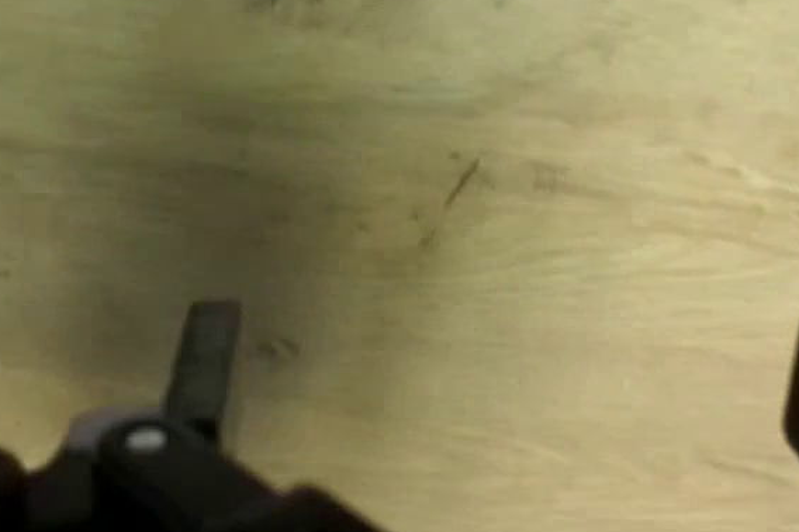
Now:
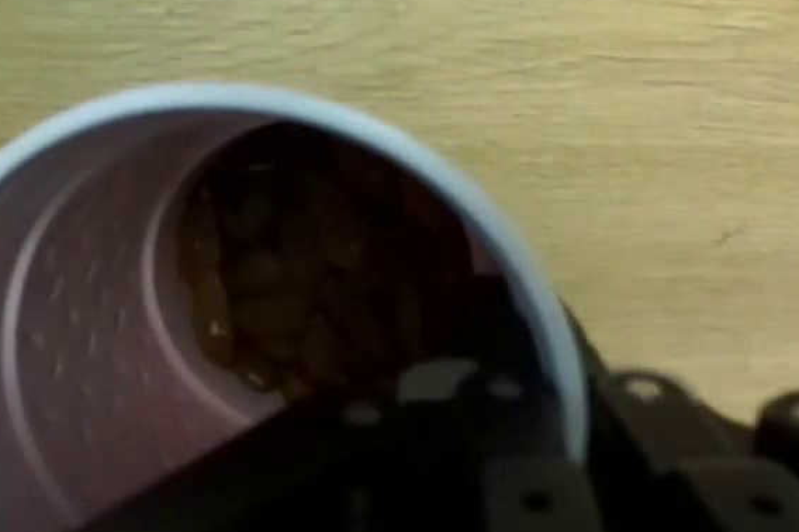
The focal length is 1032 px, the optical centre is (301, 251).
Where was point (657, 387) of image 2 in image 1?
on the gripper
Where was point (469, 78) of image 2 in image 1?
hidden
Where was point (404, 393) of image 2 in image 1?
on the gripper
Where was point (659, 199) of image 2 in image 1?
out of view
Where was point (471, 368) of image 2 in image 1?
on the gripper
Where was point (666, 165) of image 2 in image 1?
out of view
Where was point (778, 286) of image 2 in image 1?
out of view
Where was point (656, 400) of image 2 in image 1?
on the gripper
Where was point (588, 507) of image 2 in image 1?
on the gripper
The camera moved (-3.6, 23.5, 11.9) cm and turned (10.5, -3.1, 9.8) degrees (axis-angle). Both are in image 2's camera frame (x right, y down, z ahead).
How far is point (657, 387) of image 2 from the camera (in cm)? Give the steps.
In image 1: it moves with the camera, so can't triangulate
Depth by eye ≈ 12.9 cm
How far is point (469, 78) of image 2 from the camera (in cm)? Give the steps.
In image 1: hidden, so can't triangulate
Depth by eye ≈ 31.4 cm
